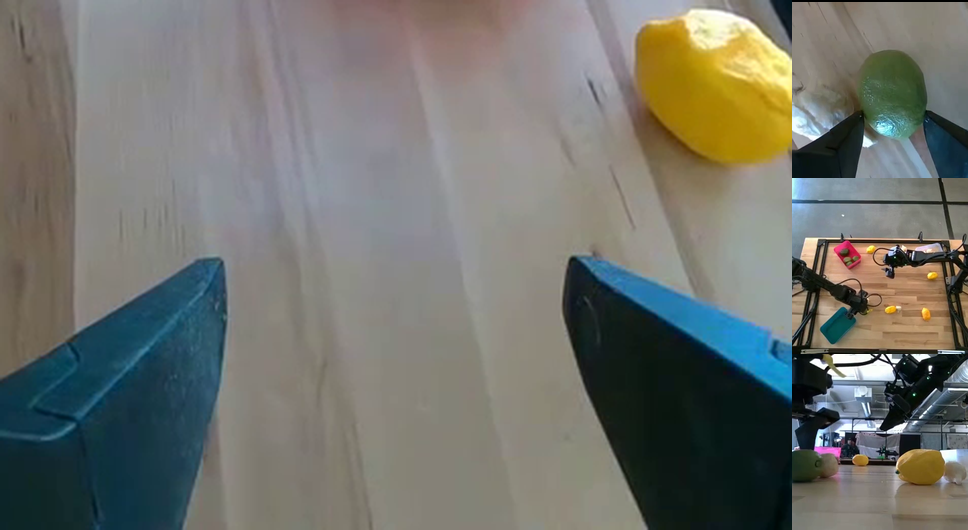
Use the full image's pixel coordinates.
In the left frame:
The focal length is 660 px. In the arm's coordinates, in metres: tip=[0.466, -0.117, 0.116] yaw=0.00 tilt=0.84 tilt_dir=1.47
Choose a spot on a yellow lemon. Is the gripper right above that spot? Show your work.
Yellow lemon: pixel (726, 84)
Where the gripper would land: (335, 397)
Gap right in the image ≈ 0.136 m
Gap up in the image ≈ 0.105 m
Image right, in the arm's axes = (cos(yaw), sin(yaw)) = (cos(0.00), sin(0.00)) = (1.000, 0.000)
Image up, in the arm's axes = (-sin(yaw), cos(yaw)) = (0.000, 1.000)
Move = gap right × image right + gap up × image up = 0.136 × (1.000, 0.000) + 0.105 × (0.000, 1.000) = (0.136, 0.105) m
New position = tip + move = (0.466, -0.117) + (0.136, 0.105) = (0.602, -0.012) m
Distance to move = √(0.136² + 0.105²) = 0.172 m
Lined up (within 0.02 m)? 0.172 ≥ 0.02, so no
